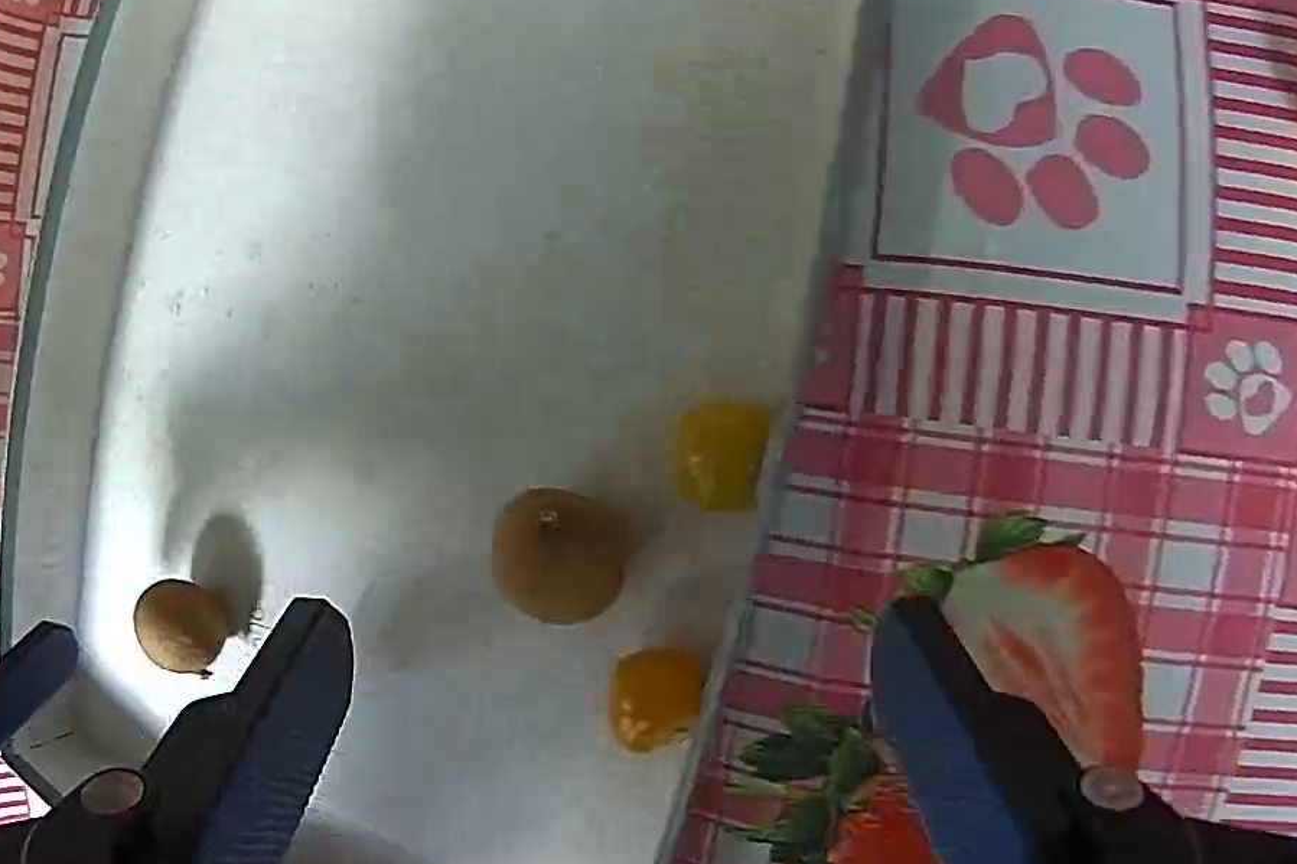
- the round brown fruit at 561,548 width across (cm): 2.7
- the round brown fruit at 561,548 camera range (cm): 16.6
